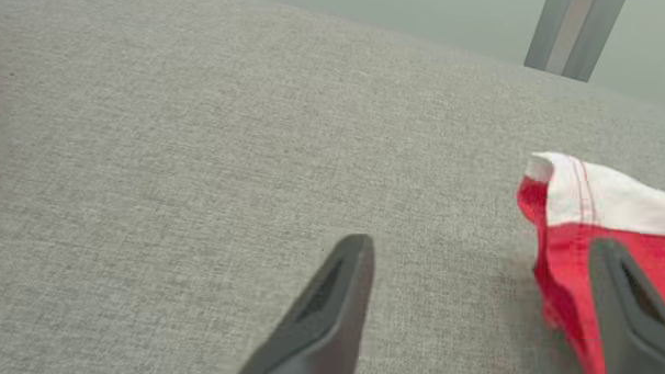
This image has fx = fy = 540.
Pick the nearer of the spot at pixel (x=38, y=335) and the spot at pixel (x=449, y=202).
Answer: The nearer one is the spot at pixel (x=38, y=335).
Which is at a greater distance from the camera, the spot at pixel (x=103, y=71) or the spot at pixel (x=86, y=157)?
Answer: The farther one is the spot at pixel (x=103, y=71).
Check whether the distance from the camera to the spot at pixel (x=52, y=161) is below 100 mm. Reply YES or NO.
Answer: NO.
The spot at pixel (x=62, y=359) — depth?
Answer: Roughly 175 mm.
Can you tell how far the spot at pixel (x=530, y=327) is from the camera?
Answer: It's roughly 192 mm from the lens.
